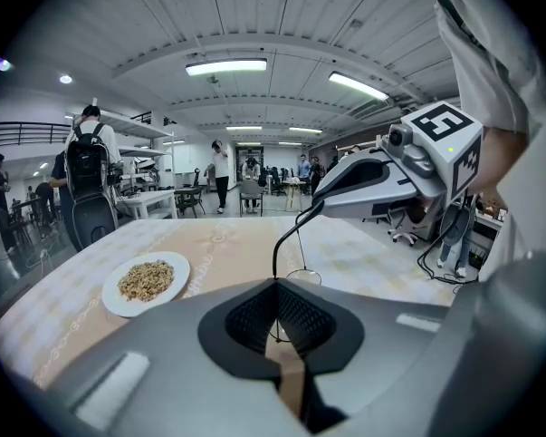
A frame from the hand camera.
[request] need distance pixel x=276, y=111 to the table at x=378, y=254
[reply] 465 centimetres
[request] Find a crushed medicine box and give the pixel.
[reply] Not in frame
